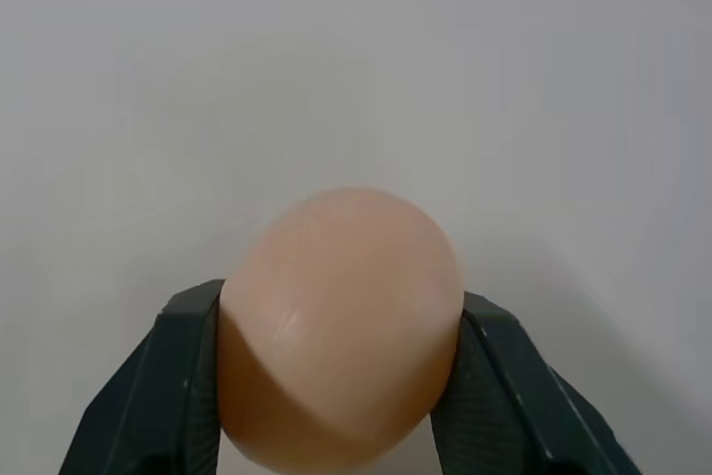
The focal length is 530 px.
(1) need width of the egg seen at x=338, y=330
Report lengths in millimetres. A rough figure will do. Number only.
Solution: 36
